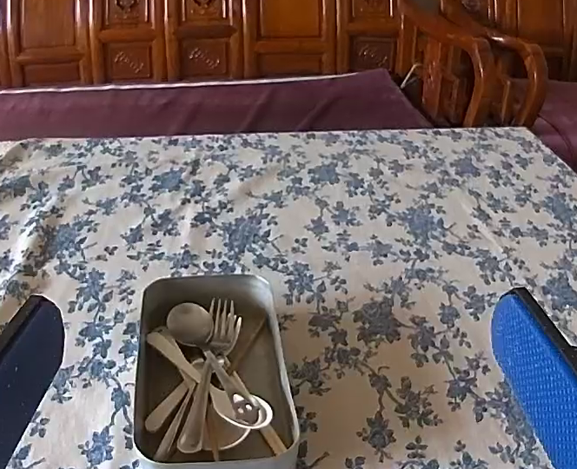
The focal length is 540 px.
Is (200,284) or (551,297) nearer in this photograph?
(200,284)

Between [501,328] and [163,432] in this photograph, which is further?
[163,432]

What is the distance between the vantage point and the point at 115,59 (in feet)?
4.635

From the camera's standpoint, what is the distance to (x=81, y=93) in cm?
135.1

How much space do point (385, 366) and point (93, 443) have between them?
0.274m

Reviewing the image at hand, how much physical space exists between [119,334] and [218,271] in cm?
13.9

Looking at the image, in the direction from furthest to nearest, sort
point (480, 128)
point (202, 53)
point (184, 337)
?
1. point (202, 53)
2. point (480, 128)
3. point (184, 337)

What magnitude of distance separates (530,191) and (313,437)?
538mm

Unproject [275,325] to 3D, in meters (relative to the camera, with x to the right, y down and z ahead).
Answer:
(-0.012, 0.082, 0.480)

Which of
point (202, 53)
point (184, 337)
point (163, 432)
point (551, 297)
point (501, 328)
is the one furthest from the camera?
point (202, 53)

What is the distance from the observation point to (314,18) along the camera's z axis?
1.425 meters

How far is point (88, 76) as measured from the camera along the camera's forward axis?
1422 mm

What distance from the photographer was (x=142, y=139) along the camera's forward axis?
0.873 meters

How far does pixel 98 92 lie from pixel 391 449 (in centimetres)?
124.4

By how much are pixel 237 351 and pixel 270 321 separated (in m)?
0.044

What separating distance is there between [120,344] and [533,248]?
0.511 meters

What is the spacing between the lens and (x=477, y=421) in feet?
1.444

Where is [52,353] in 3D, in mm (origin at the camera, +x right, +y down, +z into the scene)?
(-53, 29, 112)

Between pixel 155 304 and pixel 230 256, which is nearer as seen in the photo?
pixel 155 304

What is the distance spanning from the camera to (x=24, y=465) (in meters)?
0.382

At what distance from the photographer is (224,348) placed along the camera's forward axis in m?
0.495

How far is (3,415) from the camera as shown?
0.088 metres

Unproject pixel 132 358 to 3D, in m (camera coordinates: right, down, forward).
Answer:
(-0.149, 0.123, 0.495)
